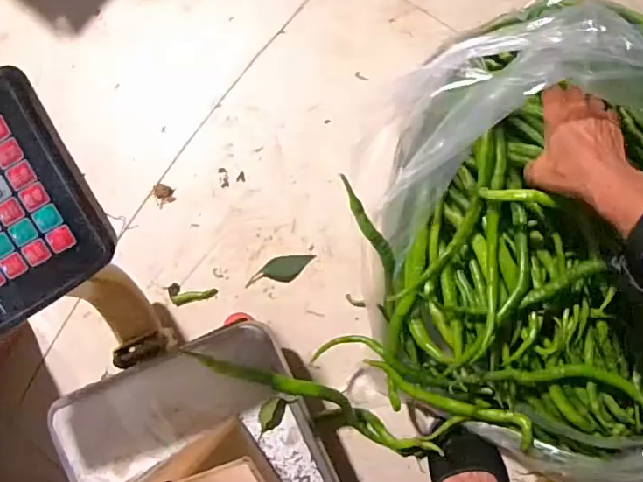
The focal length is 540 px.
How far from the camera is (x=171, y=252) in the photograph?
2.127ft

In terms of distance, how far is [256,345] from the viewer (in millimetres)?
547

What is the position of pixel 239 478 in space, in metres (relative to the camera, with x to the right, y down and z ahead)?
(-0.047, 0.132, 0.279)

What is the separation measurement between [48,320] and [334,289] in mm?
389

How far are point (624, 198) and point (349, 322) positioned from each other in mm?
355

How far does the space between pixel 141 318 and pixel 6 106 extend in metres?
0.358

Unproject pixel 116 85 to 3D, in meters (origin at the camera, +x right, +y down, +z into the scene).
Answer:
(-0.281, -0.216, 0.680)

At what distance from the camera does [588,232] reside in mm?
461

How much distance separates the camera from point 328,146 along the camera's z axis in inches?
25.91

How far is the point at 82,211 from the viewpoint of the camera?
1.066 ft

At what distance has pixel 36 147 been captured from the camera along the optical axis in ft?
0.980

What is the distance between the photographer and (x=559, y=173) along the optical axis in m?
0.409

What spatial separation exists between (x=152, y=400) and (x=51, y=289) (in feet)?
0.789

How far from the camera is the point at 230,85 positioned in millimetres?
673

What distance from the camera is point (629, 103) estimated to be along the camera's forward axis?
0.466 metres

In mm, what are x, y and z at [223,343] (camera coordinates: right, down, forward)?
(-102, 106, 546)
